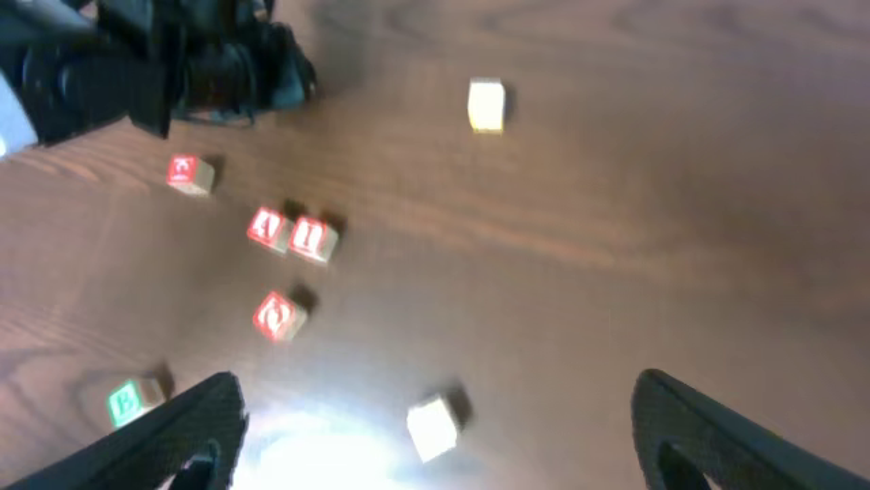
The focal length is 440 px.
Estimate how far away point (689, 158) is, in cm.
39.4
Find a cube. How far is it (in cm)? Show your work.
Position in the image: (192, 172)
Edge pixels: (186, 193), (195, 156)
Size in pixels = sqrt((195 - 186)**2 + (193 - 156)**2) = 38 px
Real size ~ 4.1 cm
Distance from the camera = focal length * real size / size in pixels = 440 * 4.1 / 38 = 47.5 cm
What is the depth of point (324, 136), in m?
0.47
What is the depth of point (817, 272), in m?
0.35
